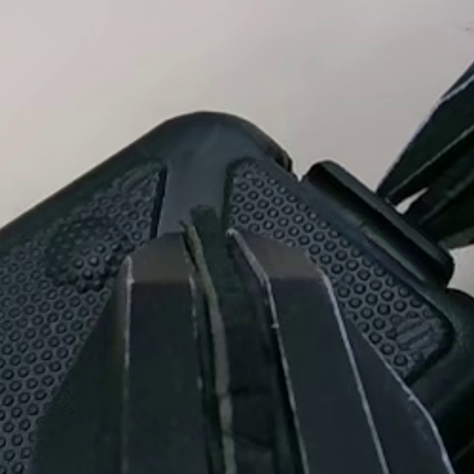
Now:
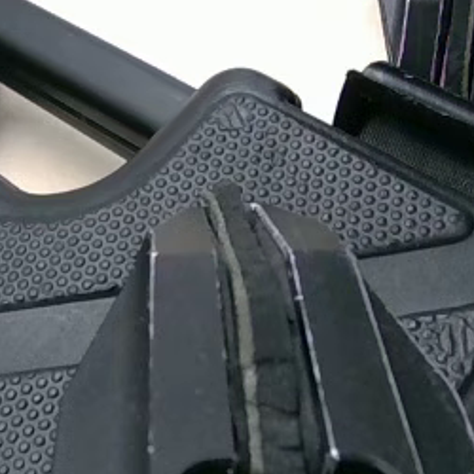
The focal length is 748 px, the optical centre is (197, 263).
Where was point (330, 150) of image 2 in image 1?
moved
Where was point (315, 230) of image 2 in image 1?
on the gripper
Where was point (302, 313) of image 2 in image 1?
on the gripper
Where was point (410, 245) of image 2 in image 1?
moved
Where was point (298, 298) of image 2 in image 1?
on the gripper
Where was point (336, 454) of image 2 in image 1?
on the gripper
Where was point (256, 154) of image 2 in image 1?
moved
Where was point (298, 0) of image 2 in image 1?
out of view
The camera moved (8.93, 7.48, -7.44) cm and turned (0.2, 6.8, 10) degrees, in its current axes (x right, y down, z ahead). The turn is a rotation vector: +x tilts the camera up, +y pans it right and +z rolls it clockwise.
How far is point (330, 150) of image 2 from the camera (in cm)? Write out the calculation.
Match in image 1: it moved, so can't triangulate
Estimated depth ≈ 11.8 cm
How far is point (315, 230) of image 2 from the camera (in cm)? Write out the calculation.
Match in image 1: it moves with the camera, so can't triangulate
Estimated depth ≈ 8.8 cm
